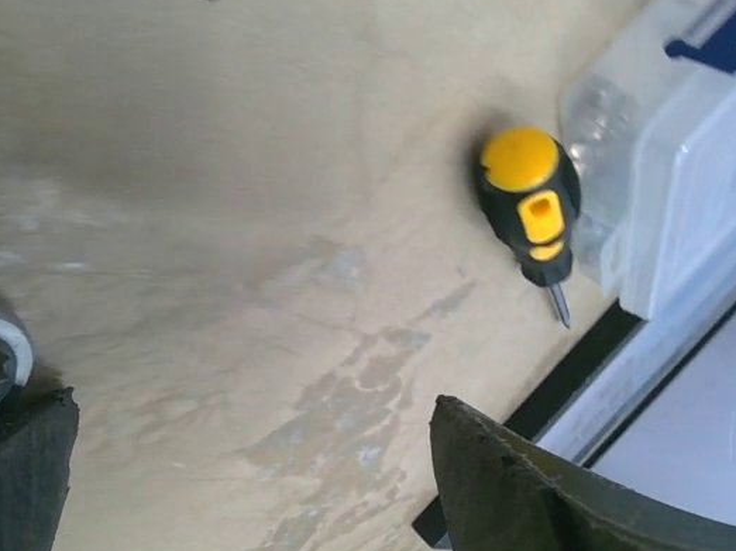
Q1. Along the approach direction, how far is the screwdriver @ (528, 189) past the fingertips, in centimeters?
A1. ~6.2 cm

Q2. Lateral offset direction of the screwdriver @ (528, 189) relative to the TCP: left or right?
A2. Right

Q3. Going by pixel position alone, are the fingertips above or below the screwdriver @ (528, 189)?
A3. Below

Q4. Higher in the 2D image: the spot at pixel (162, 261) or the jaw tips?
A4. The spot at pixel (162, 261)

